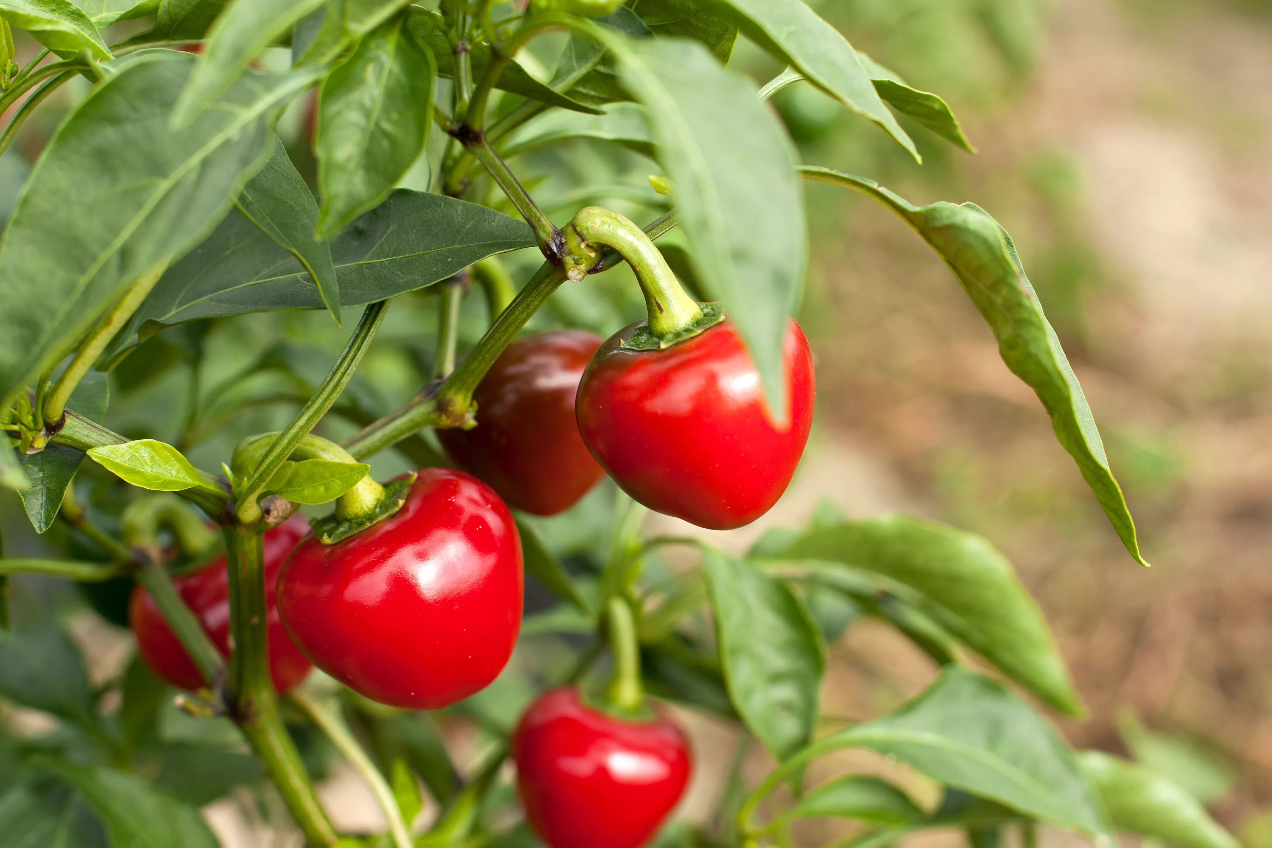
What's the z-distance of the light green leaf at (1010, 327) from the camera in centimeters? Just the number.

21.0

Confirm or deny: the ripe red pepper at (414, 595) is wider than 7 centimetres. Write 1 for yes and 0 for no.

0

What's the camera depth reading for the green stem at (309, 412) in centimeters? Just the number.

22.4

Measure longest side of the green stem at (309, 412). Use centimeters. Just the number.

4.1

